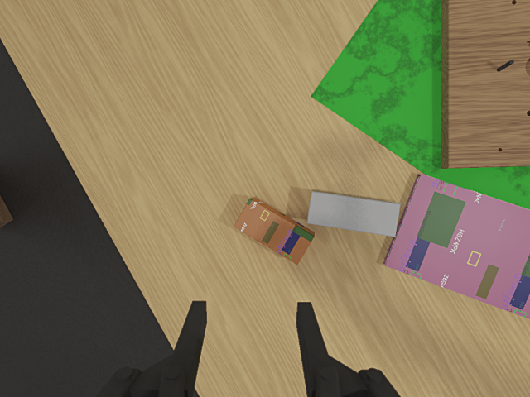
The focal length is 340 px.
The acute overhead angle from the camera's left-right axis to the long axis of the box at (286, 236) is 30 deg.
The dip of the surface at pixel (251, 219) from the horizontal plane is 0 deg.
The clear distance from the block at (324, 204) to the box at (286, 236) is 9 mm.
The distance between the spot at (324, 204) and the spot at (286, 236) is 59 mm.
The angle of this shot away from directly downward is 8 deg.
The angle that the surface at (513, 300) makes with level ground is 0 deg.
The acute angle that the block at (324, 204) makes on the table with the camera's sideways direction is 8 deg.
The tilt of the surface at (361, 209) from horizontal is 0 deg.
